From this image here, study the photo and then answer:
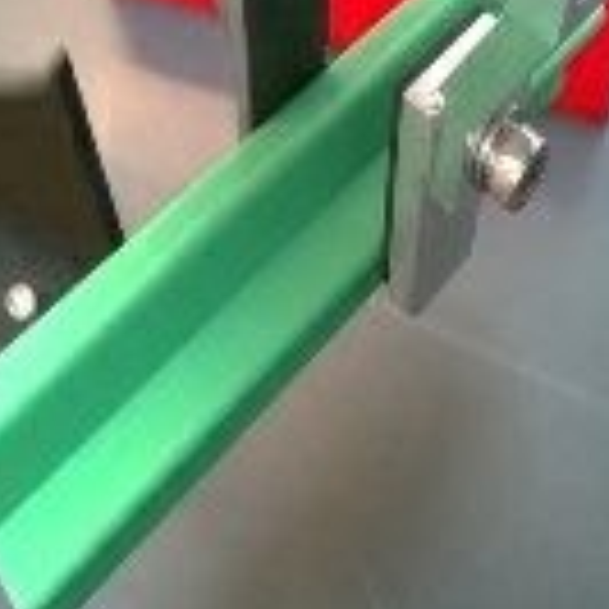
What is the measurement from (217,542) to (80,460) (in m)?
0.099

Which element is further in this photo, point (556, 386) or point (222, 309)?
point (556, 386)

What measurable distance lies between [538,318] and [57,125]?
0.162 m

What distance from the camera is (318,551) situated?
210 millimetres

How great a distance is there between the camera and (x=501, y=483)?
0.216 m

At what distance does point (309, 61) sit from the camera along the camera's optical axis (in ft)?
0.474

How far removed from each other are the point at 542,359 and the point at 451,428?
37mm

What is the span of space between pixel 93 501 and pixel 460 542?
0.125m

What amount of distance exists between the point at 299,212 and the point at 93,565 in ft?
0.201

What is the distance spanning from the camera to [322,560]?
209mm

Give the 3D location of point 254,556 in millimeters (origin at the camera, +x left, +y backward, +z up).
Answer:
(15, -211, -56)

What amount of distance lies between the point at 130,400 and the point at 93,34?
9.14 inches

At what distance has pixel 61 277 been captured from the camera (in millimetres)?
253

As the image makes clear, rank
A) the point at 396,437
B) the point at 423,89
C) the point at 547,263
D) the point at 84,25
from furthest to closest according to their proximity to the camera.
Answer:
the point at 84,25
the point at 547,263
the point at 396,437
the point at 423,89

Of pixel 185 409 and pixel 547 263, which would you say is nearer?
pixel 185 409

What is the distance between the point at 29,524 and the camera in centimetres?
11.5

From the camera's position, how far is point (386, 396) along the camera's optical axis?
23.2 centimetres

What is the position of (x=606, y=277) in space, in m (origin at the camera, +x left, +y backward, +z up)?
(-0.106, -0.248, 0.007)

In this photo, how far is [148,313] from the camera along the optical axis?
0.122m

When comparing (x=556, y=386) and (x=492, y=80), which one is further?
(x=556, y=386)

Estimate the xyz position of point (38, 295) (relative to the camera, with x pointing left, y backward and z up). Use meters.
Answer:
(0.092, -0.250, 0.002)

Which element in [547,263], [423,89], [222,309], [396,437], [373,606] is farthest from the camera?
[547,263]

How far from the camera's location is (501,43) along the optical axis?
0.108 meters
